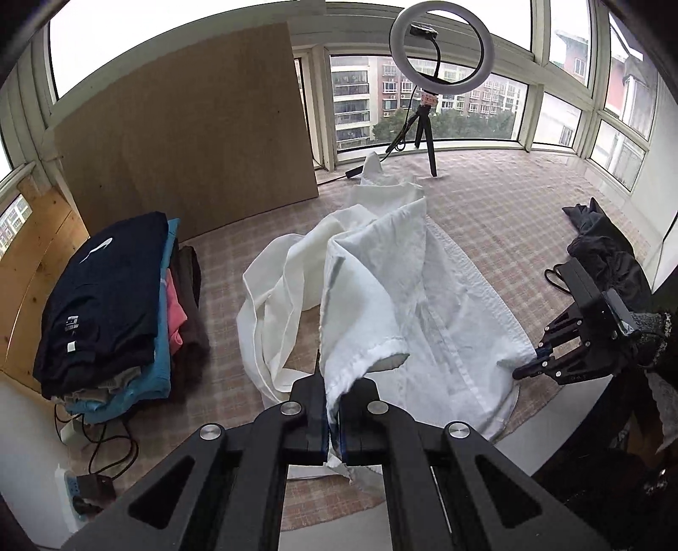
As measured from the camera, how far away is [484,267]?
0.394 meters

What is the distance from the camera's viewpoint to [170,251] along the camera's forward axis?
1.114ft

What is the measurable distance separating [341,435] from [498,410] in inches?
11.00

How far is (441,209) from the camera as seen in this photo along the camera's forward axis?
1.644 ft

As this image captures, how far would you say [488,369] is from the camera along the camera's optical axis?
0.915ft

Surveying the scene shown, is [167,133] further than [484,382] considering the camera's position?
Yes

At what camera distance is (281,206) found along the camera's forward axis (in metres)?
0.529

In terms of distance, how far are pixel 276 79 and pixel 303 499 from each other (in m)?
0.645

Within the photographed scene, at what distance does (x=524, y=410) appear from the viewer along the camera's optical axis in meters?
0.243

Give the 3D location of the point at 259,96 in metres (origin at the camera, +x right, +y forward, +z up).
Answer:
(-0.144, 0.376, 0.358)

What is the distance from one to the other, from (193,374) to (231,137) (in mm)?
415

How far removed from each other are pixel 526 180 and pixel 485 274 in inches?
20.65

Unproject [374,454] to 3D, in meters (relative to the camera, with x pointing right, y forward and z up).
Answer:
(0.012, 0.066, -0.050)

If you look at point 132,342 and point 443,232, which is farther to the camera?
point 443,232

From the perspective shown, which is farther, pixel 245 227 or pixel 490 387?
pixel 245 227

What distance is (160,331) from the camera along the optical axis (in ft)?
0.804

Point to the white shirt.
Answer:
[394, 297]

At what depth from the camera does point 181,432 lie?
254 mm
